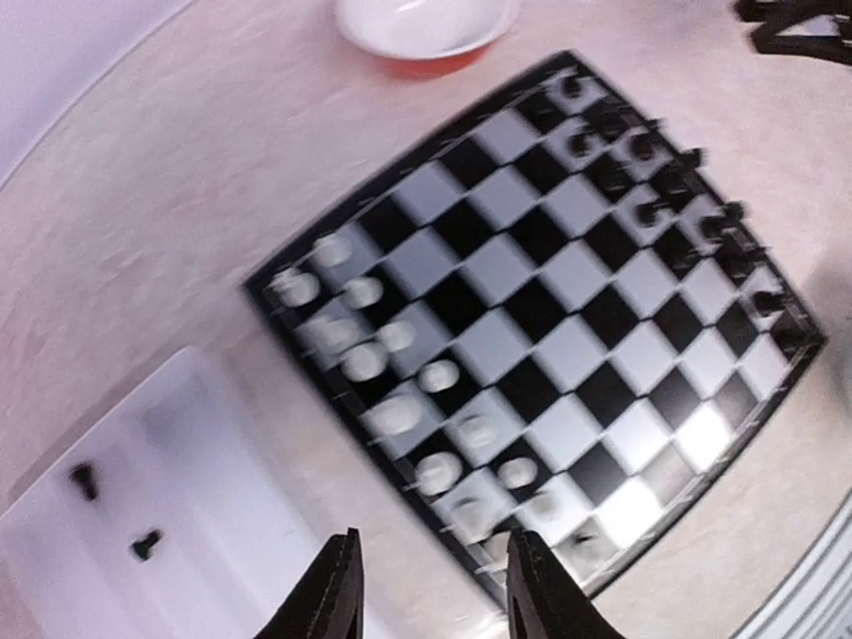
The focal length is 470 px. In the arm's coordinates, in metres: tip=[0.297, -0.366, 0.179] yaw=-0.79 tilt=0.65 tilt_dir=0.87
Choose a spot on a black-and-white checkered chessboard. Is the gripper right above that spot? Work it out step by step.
Black-and-white checkered chessboard: at (549, 332)
Spot straight below the gripper: (451, 469)
Error right in the image ≈ 0.057 m
Error up in the image ≈ 0.073 m
Image right, in the arm's axes = (cos(yaw), sin(yaw)) = (cos(-0.79), sin(-0.79)) = (0.704, -0.710)
Image up, in the arm's axes = (-sin(yaw), cos(yaw)) = (0.710, 0.704)
Move = error right × image right + error up × image up = 0.057 × (0.704, -0.710) + 0.073 × (0.710, 0.704) = (0.092, 0.011) m
Goal = tip + move = (0.297, -0.366) + (0.092, 0.011) = (0.389, -0.355) m
Length of the move = √(0.092² + 0.011²) = 0.093 m
Lined up (within 0.02 m)? 0.093 ≥ 0.02, so no
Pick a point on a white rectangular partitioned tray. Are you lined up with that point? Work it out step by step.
White rectangular partitioned tray: at (173, 458)
Spot straight below the gripper: (451, 469)
Error right in the image ≈ -0.182 m
Error up in the image ≈ -0.004 m
Image right, in the arm's axes = (cos(yaw), sin(yaw)) = (cos(-0.79), sin(-0.79)) = (0.704, -0.710)
Image up, in the arm's axes = (-sin(yaw), cos(yaw)) = (0.710, 0.704)
Move = error right × image right + error up × image up = -0.182 × (0.704, -0.710) + (-0.004) × (0.710, 0.704) = (-0.131, 0.126) m
Goal = tip + move = (0.297, -0.366) + (-0.131, 0.126) = (0.166, -0.240) m
Length of the move = √((-0.131)² + 0.126²) = 0.182 m
Lined up (within 0.02 m)? 0.182 ≥ 0.02, so no
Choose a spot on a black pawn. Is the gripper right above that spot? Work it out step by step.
Black pawn: at (640, 143)
Spot straight below the gripper: (451, 469)
Error right in the image ≈ 0.132 m
Error up in the image ≈ 0.196 m
Image right, in the arm's axes = (cos(yaw), sin(yaw)) = (cos(-0.79), sin(-0.79)) = (0.704, -0.710)
Image up, in the arm's axes = (-sin(yaw), cos(yaw)) = (0.710, 0.704)
Move = error right × image right + error up × image up = 0.132 × (0.704, -0.710) + 0.196 × (0.710, 0.704) = (0.232, 0.044) m
Goal = tip + move = (0.297, -0.366) + (0.232, 0.044) = (0.529, -0.322) m
Length of the move = √(0.232² + 0.044²) = 0.236 m
Lined up (within 0.02 m)? 0.236 ≥ 0.02, so no
